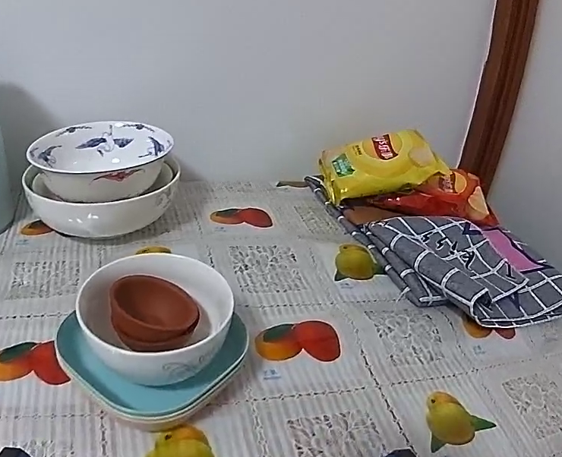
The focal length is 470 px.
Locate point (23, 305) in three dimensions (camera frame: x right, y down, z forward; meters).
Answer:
(-0.253, 0.069, 0.407)

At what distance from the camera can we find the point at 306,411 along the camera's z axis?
0.367m

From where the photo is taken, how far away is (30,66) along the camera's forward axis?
1.790 ft

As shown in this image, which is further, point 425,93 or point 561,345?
point 425,93

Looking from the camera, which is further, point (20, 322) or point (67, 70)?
point (67, 70)

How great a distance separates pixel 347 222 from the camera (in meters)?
0.655

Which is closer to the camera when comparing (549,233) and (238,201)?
(238,201)

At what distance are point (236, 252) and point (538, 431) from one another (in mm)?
385

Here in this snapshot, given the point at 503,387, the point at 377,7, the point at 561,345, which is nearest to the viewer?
the point at 503,387

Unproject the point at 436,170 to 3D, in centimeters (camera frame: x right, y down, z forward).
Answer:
(22.5, -9.0, 65.0)

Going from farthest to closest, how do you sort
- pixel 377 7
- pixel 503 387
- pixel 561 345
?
pixel 377 7, pixel 561 345, pixel 503 387

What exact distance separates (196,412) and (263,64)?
1.700ft

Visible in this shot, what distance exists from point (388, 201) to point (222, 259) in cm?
29.0

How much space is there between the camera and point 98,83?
1.960ft

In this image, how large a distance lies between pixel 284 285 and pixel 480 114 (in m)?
0.578

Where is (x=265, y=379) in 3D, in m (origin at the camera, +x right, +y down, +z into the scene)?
(-0.012, 0.130, 0.389)

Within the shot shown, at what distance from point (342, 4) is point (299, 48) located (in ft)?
0.340

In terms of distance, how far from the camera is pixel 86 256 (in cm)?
49.3

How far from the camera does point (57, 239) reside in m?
0.517

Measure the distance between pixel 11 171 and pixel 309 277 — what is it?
1.476 ft

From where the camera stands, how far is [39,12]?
1.698 ft

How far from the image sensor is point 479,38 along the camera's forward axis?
30.25 inches

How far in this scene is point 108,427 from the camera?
315mm
